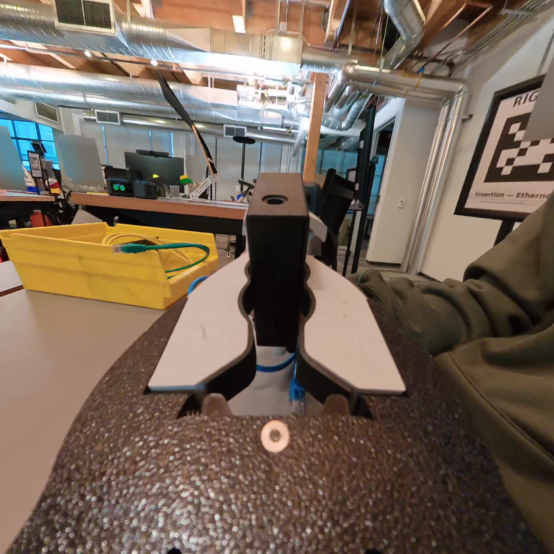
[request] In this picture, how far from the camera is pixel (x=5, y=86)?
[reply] 4.74 m.
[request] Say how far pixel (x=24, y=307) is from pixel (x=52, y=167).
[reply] 4.17 m.
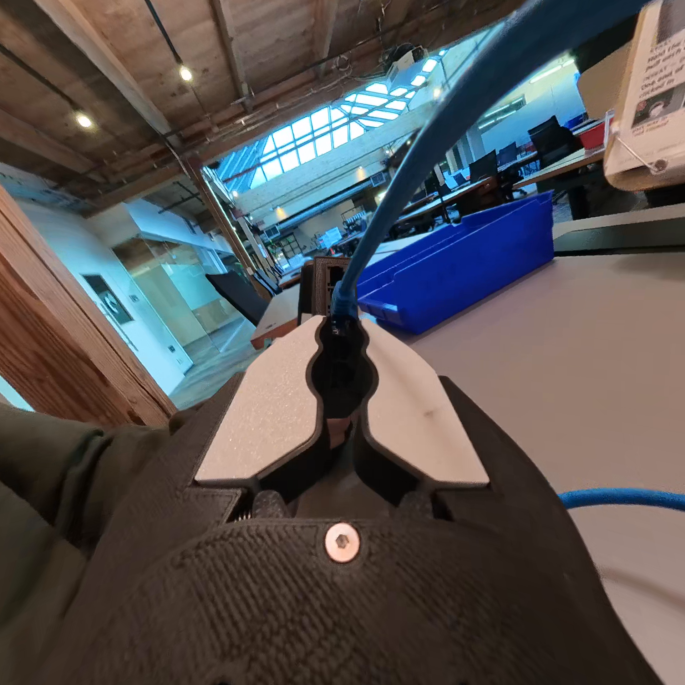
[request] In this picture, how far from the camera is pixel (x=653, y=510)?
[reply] 0.14 m.
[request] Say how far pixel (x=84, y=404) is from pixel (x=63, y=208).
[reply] 5.16 m.
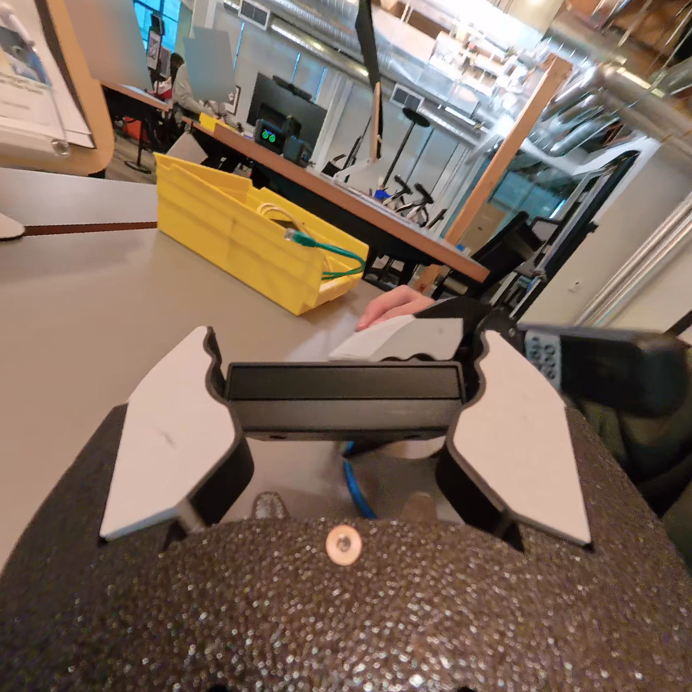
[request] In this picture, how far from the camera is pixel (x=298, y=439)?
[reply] 0.11 m.
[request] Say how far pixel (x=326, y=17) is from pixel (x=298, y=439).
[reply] 6.72 m.
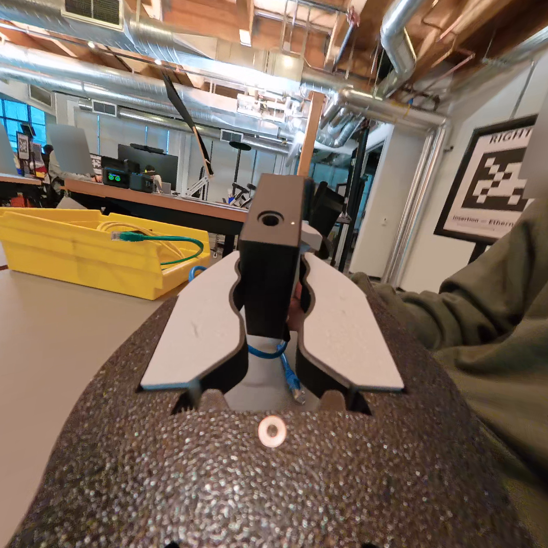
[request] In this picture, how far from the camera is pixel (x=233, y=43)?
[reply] 2.96 m.
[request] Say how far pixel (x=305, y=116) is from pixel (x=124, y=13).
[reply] 2.88 m.
